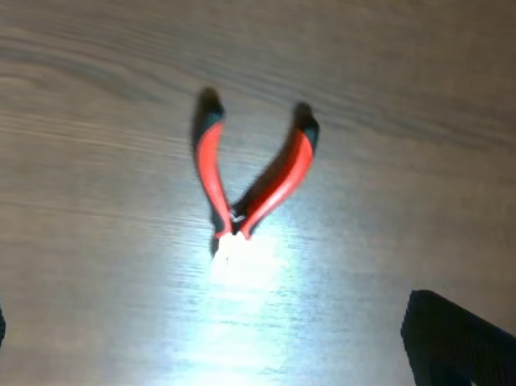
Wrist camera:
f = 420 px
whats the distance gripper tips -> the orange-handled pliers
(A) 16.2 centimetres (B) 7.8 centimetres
(A) 16.2 centimetres
